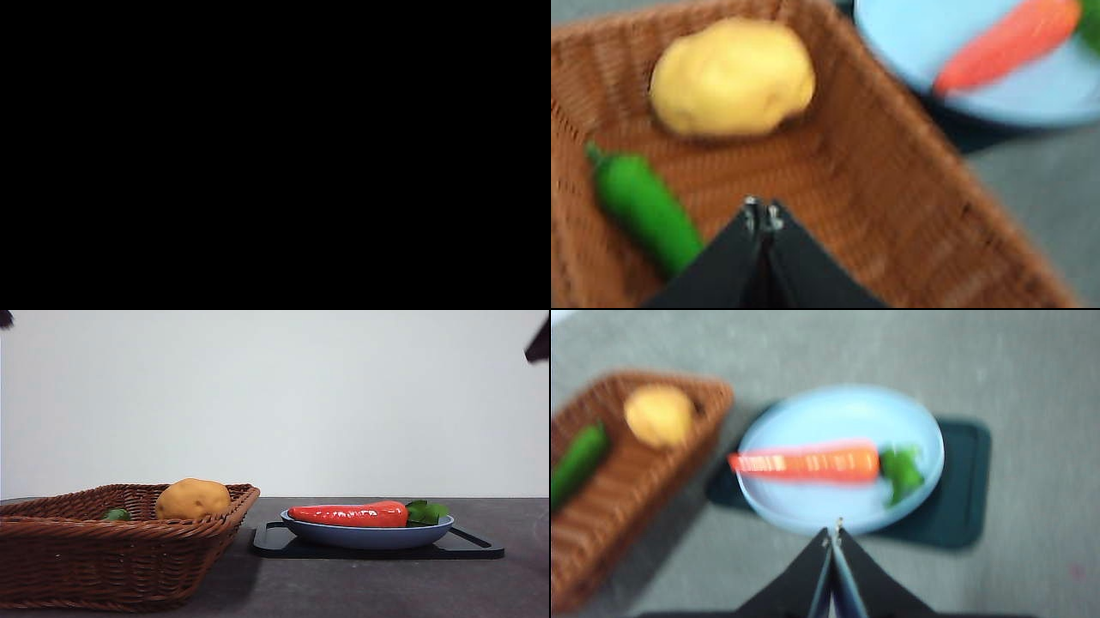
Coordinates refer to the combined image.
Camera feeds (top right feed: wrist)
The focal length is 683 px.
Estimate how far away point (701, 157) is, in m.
0.390
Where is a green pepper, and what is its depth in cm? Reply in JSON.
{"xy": [648, 205], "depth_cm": 32.5}
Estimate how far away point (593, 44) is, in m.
0.395
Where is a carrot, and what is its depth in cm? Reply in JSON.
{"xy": [1008, 38], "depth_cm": 46.6}
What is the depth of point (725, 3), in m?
0.417
